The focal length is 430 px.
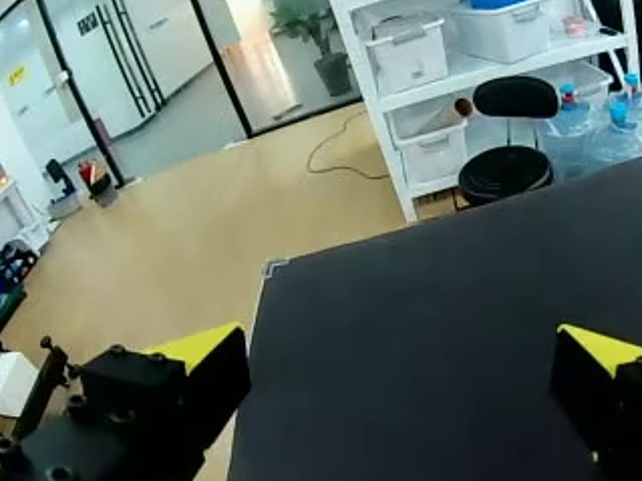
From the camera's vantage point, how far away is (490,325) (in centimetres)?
39.8

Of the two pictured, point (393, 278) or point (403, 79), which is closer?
point (393, 278)

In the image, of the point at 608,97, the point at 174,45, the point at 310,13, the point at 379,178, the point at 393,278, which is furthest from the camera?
the point at 174,45

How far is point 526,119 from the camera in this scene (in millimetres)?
1302

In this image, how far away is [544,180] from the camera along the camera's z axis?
1.147 metres

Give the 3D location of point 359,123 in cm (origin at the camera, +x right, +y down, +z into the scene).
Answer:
(26.4, -83.1, 293.3)

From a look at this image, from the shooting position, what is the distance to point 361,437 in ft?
1.184

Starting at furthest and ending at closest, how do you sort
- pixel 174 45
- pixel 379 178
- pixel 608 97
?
pixel 174 45 → pixel 379 178 → pixel 608 97

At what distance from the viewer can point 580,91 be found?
4.626ft

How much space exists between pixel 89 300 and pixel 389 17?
92.19 inches

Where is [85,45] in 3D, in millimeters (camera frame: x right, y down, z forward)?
(-2160, -1569, 3027)

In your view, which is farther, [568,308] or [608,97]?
[608,97]

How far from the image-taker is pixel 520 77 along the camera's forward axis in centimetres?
118.4

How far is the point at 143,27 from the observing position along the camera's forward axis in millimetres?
2956

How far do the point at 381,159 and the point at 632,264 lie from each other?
2102 mm

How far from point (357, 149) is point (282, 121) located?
3.510 feet

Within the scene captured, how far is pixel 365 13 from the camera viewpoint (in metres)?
1.669

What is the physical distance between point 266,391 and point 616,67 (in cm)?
186.9

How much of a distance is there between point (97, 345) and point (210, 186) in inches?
57.44

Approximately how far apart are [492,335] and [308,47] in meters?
3.079

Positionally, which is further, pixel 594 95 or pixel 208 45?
pixel 208 45

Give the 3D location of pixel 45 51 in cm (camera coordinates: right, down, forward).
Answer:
(-265.2, -155.9, 302.8)

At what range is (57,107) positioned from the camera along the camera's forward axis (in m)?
3.392
